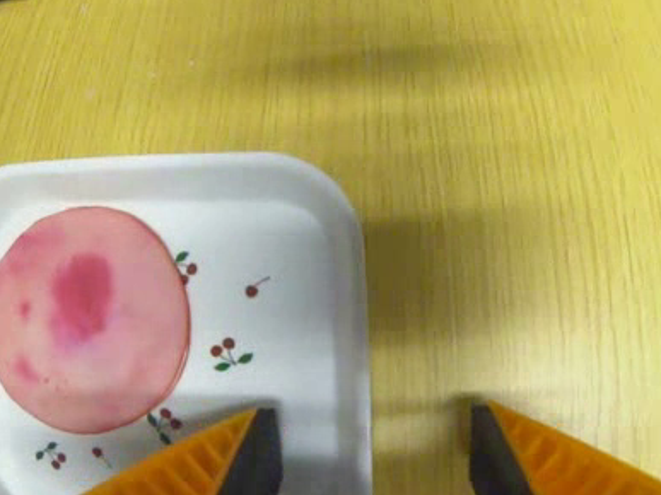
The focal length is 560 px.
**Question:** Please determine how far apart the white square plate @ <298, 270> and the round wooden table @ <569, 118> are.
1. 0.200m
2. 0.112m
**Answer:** 2.

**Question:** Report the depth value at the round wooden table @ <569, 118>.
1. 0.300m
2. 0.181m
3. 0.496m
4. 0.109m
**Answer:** 2.

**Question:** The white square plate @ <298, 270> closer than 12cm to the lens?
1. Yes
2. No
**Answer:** 2.

